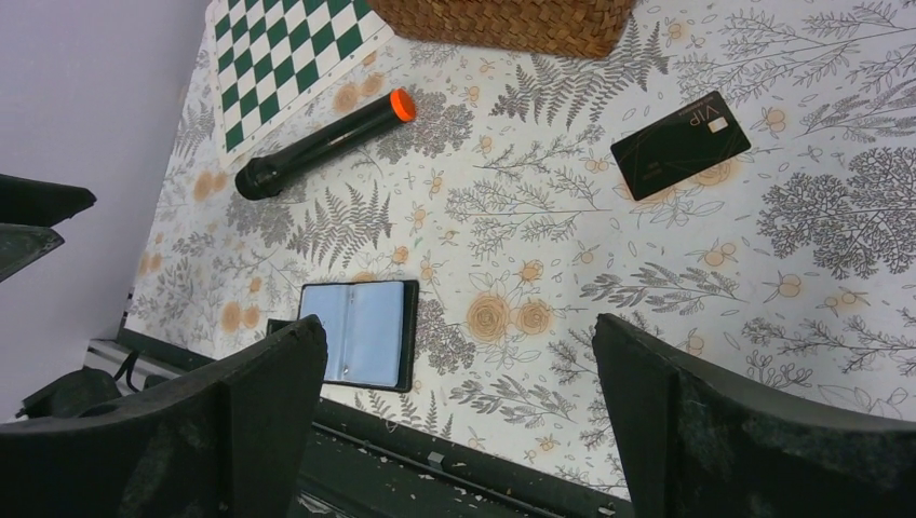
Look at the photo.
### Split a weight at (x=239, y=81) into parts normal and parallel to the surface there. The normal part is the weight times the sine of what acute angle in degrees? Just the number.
90

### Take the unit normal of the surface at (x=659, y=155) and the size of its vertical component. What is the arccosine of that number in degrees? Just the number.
0

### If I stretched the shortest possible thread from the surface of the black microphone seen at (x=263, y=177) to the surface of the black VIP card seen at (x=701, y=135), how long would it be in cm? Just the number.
20.3

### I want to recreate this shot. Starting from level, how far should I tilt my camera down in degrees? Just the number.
57

